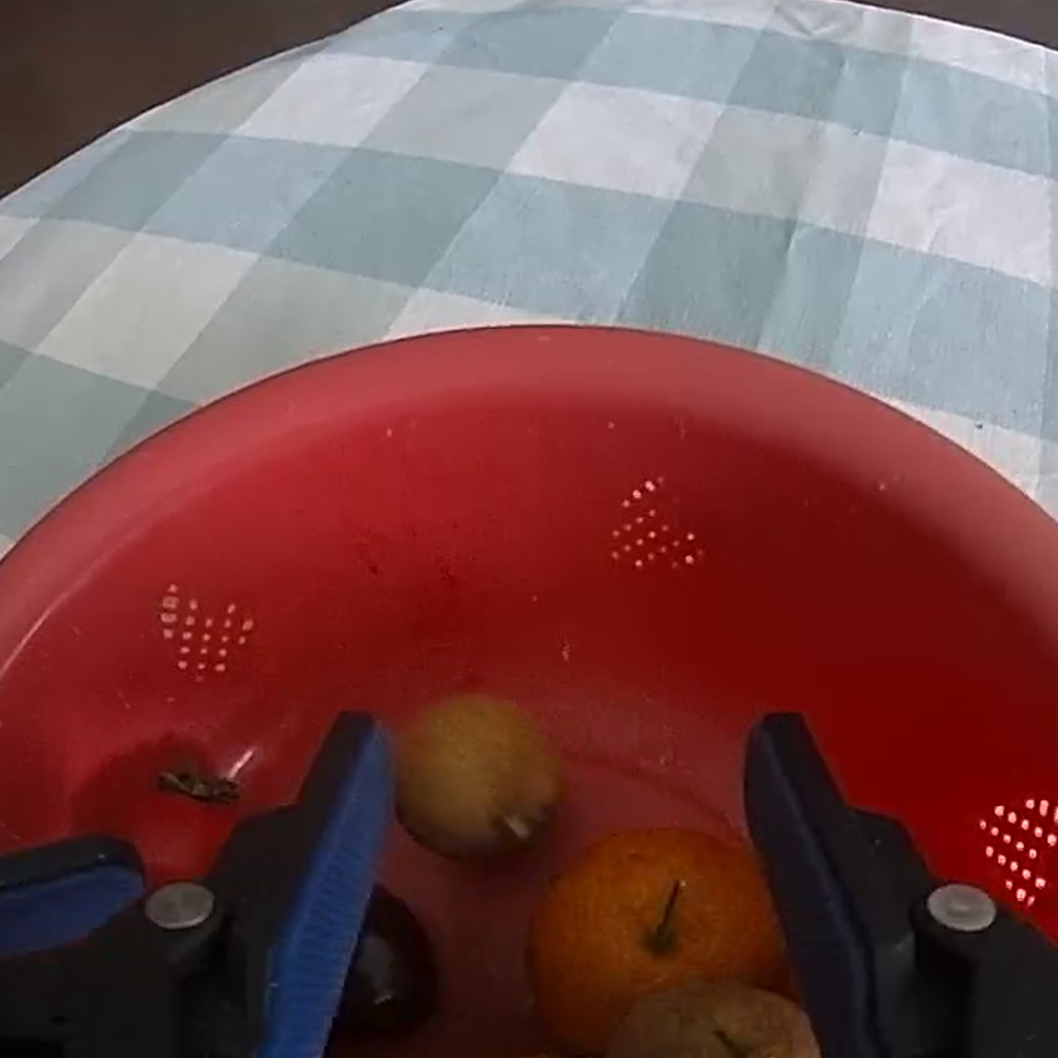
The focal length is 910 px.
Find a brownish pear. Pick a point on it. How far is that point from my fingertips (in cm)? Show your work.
Where the fingertips would meet: pixel (572, 754), depth ≈ 12.9 cm
Brownish pear: pixel (476, 772), depth ≈ 13.6 cm
Forward = object depth − fingertip depth = 13.6 − 12.9 = 0.7 cm
Right of the fingertips ≈ -1.5 cm
Down from the fingertips ≈ 0.5 cm
Straight-line distance = √(forward² + right² + down²) = √(0.7² + (-1.5)² + 0.5²) = 1.7 cm
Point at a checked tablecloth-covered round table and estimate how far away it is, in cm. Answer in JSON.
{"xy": [858, 187], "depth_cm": 24.1}
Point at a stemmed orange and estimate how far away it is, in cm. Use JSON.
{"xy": [651, 935], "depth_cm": 11.3}
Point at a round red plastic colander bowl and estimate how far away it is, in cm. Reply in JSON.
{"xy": [858, 498], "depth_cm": 12.7}
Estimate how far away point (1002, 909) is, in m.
0.074
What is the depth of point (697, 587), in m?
0.152
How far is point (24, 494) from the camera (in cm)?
20.6
